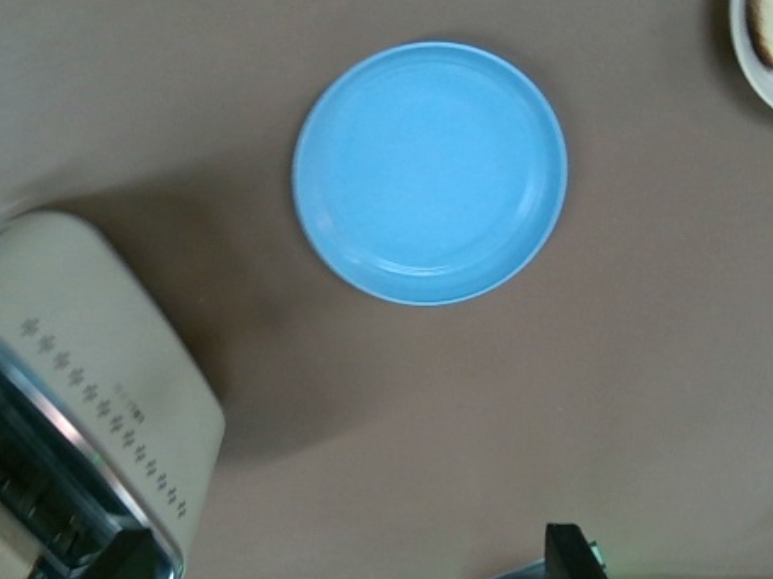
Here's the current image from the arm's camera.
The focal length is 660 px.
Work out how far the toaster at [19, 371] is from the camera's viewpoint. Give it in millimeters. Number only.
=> 358
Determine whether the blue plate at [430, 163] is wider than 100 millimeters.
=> yes
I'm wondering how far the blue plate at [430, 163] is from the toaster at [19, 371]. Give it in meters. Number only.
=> 0.300
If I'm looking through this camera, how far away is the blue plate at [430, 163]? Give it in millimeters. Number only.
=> 489
